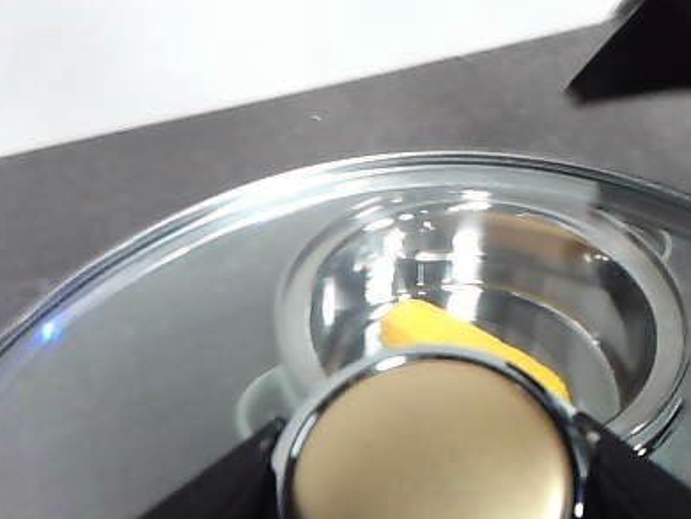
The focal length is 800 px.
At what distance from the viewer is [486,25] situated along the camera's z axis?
91.7 cm

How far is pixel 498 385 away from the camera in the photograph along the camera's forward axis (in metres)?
0.103

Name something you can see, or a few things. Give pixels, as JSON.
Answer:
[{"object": "domed glass lid", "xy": [169, 385]}]

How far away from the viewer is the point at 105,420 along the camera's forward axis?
0.572 metres

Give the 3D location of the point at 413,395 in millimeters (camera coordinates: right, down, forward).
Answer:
(9, 18, 104)

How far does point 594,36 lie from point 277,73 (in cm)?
39.2

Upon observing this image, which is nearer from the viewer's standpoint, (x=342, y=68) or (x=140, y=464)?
(x=140, y=464)

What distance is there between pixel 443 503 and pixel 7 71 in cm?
75.8

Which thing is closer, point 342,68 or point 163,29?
point 163,29

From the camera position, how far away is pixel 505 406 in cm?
10.1

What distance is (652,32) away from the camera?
32.9cm

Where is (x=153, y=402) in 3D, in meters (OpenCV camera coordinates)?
(-0.134, 0.101, 0.582)

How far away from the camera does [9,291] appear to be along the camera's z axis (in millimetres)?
677

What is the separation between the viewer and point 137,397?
58.6 cm

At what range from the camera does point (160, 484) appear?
0.531 meters

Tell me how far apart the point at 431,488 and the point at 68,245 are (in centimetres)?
66.8

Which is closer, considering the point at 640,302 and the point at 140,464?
the point at 640,302

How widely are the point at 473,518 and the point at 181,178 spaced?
71.7 centimetres
